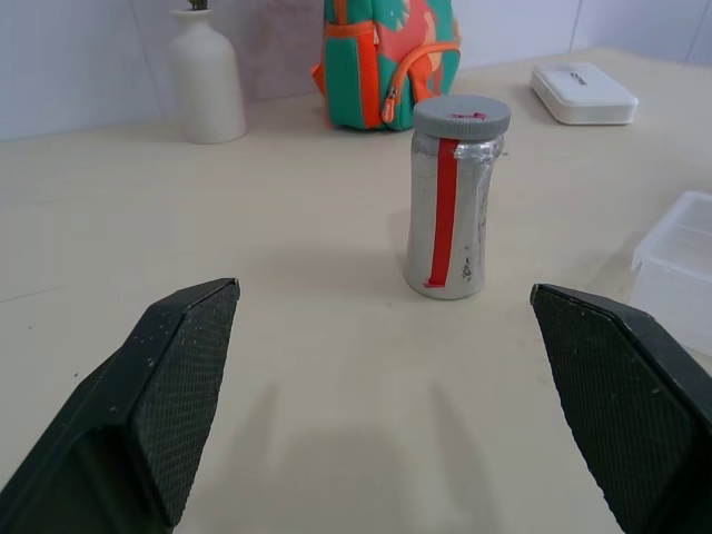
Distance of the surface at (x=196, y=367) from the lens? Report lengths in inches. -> 3.0 in
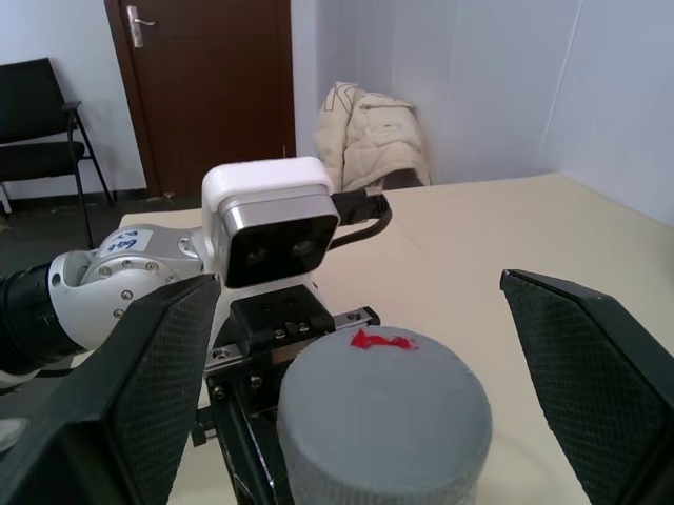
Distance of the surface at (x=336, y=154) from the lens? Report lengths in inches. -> 53.0 in
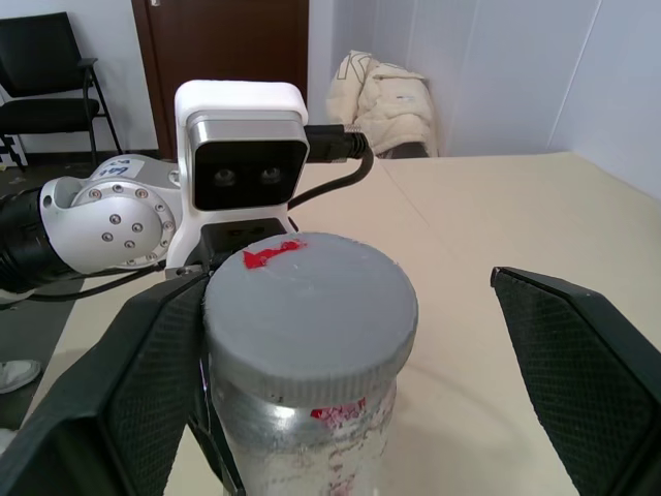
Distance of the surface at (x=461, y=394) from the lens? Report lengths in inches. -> 12.6 in
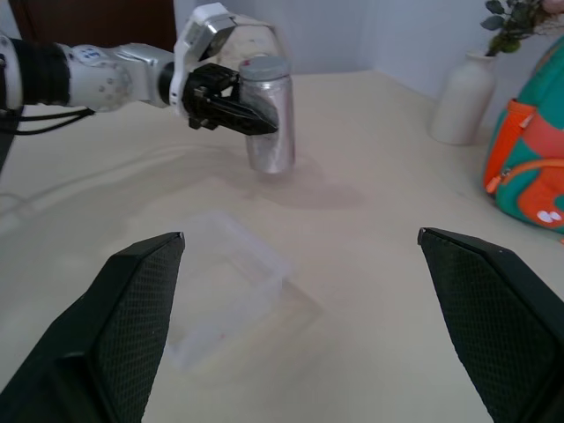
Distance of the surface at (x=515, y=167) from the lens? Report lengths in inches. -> 16.7 in
